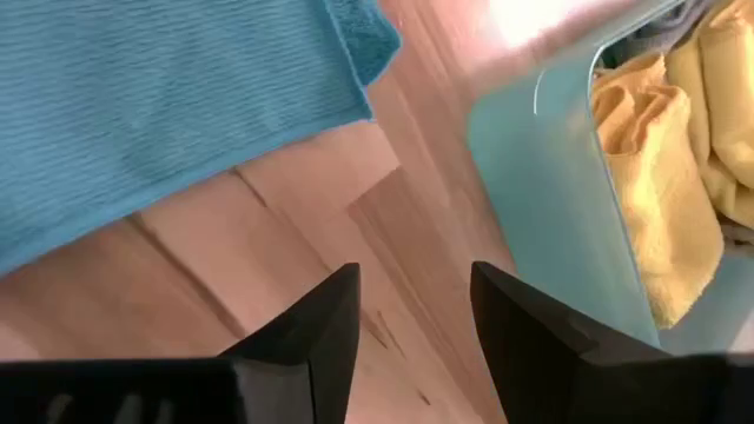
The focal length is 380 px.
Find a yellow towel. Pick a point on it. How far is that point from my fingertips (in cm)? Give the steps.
Where the fingertips would meet: pixel (419, 279), depth ≈ 10.9 cm
Yellow towel: pixel (640, 106), depth ≈ 19.8 cm
Ahead = object depth - fingertip depth = 19.8 - 10.9 = 8.9 cm
Right of the fingertips ≈ 12.4 cm
Down from the fingertips ≈ -7.5 cm
Distance = √(ahead² + right² + down²) = √(8.9² + 12.4² + (-7.5)²) = 17.0 cm
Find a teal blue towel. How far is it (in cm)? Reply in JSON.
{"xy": [158, 88], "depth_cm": 12.0}
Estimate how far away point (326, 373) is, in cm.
6.8
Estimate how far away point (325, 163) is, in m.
0.149
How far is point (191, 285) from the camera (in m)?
0.128
